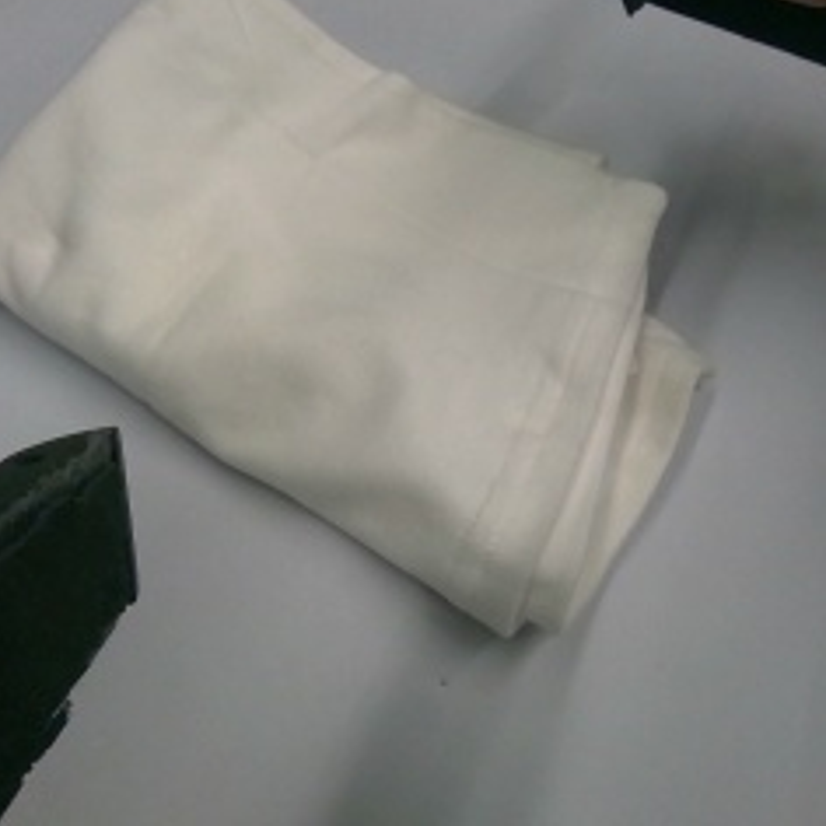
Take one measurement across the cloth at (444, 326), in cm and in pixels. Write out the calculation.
Actual size ≈ 19.3 cm
Endpoints: (63, 88), (663, 463)
Size in pixels = √((663 − 63)² + (463 − 88)²) = 708 px
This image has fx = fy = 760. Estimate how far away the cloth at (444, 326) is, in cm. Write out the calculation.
Depth = focal length × actual size / size in pixels = 760 × 19.3 / 708 = 20.7 cm
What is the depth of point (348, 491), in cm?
17.9
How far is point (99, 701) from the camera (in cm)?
15.5
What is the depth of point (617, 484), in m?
0.20
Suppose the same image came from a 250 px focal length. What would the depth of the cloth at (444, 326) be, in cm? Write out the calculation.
Depth = focal length × actual size / size in pixels = 250 × 19.3 / 708 = 6.8 cm
